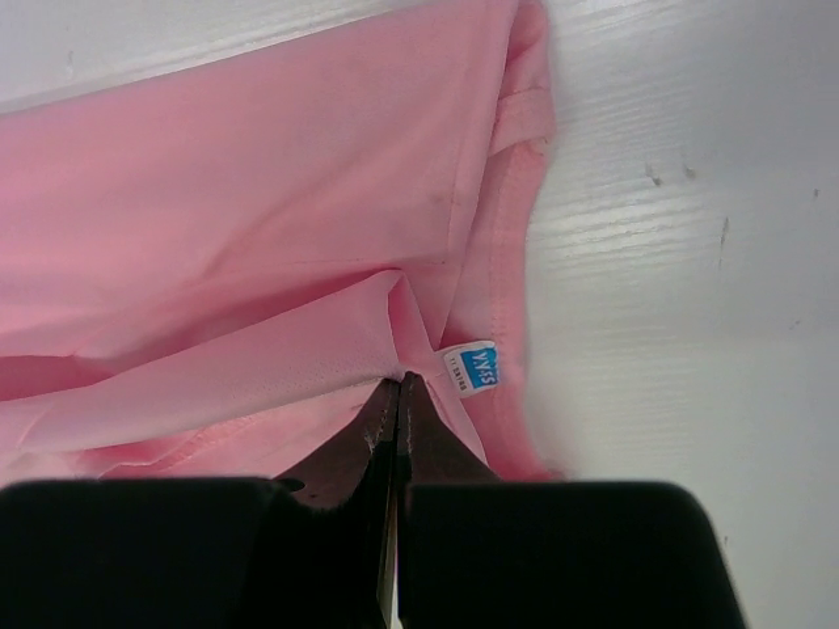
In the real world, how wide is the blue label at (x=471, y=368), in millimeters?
20 mm
